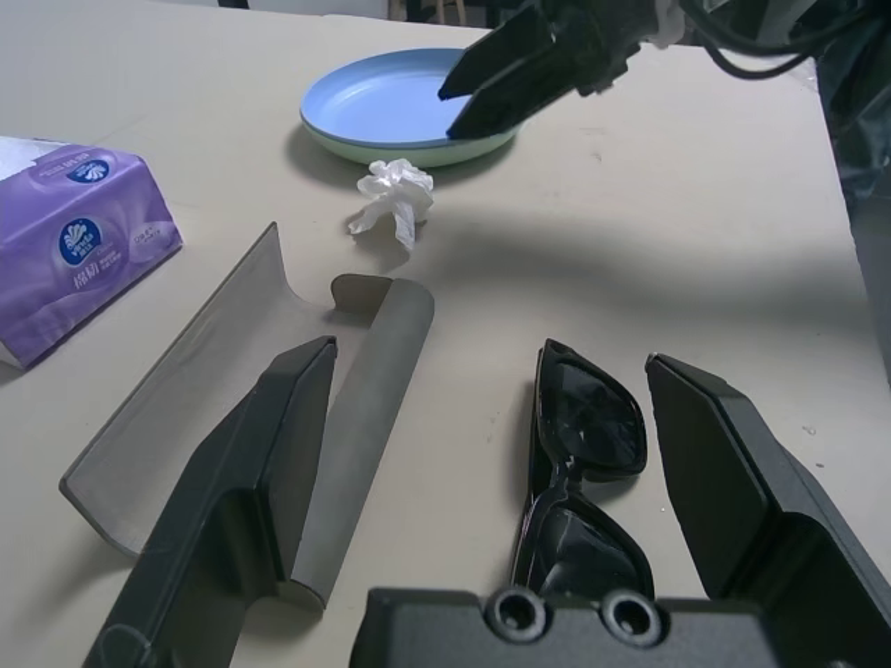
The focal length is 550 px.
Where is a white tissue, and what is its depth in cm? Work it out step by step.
Pixel: (397, 187)
Opposite edges: (360, 190), (426, 211)
Span in pixels = √((426 − 360)² + (211 − 190)²) = 69 px
True span ≈ 4.6 cm
Distance = focal length × true span / span in pixels = 550 × 4.6 / 69 = 36.7 cm
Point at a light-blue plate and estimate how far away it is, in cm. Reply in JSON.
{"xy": [372, 110], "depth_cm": 49.1}
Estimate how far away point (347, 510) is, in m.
0.215
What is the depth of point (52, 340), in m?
0.295
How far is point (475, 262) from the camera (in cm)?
34.9
